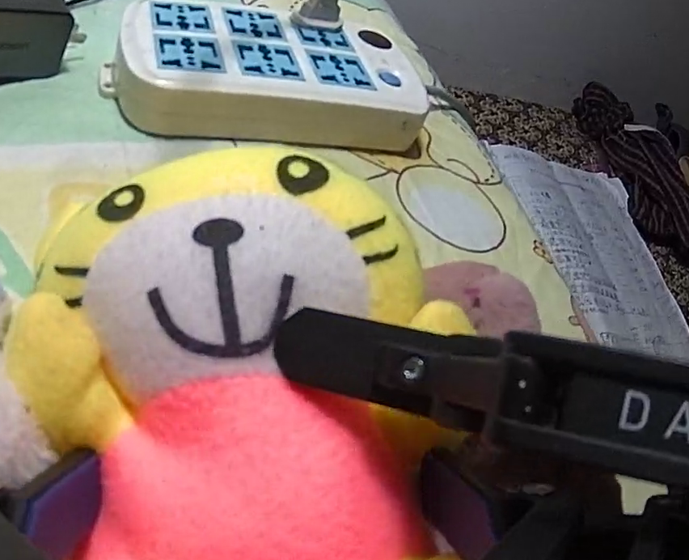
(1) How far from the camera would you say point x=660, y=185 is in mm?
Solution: 679mm or so.
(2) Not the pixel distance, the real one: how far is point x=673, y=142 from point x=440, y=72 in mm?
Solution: Looks like 445mm.
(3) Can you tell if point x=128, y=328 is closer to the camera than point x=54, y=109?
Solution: yep
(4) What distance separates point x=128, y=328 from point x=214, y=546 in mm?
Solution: They're about 56mm apart.
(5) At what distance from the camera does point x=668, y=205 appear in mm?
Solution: Point x=668, y=205 sits about 668mm away.
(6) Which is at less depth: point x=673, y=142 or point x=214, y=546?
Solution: Point x=214, y=546, by the look of it.
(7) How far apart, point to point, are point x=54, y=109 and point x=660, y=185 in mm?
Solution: Estimated: 680mm.
